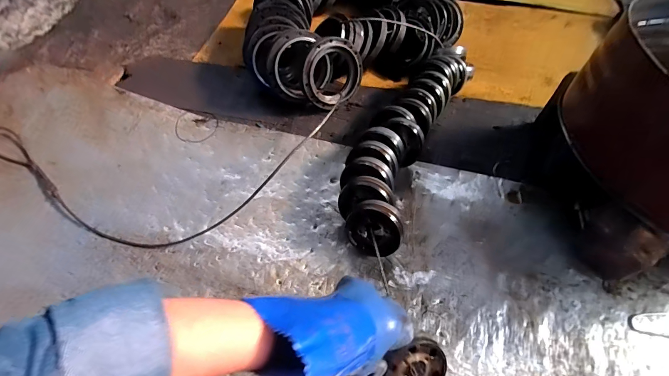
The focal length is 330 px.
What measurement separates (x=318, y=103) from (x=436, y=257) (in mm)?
520

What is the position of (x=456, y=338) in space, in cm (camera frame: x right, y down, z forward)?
(23.6, 29.1, 63.0)

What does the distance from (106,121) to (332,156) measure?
0.614 meters

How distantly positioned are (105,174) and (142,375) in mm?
754

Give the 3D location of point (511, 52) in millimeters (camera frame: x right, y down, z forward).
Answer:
(616, -472, 1136)

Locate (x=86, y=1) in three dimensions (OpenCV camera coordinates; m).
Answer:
(-1.030, -0.776, 1.353)

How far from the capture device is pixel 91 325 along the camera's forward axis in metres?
0.208

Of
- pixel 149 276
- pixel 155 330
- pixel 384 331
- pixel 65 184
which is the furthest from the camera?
pixel 65 184

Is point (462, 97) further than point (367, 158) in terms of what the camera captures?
Yes

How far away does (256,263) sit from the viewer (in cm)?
70.7

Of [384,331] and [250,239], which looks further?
[250,239]

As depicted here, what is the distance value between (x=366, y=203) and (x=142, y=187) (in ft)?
1.835

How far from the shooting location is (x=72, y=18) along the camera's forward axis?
131.0cm

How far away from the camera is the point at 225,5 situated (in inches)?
50.09

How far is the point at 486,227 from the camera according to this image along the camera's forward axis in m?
0.735

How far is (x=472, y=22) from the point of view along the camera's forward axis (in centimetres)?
120.4

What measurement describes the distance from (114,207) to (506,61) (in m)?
1.260

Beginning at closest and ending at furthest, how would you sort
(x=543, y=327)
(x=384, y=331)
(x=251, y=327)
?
1. (x=251, y=327)
2. (x=384, y=331)
3. (x=543, y=327)

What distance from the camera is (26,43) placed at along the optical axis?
1201 mm

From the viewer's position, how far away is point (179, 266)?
2.301ft

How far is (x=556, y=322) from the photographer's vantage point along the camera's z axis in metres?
0.631

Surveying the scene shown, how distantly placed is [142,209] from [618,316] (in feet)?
3.393

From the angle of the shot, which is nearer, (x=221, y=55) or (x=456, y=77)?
(x=456, y=77)
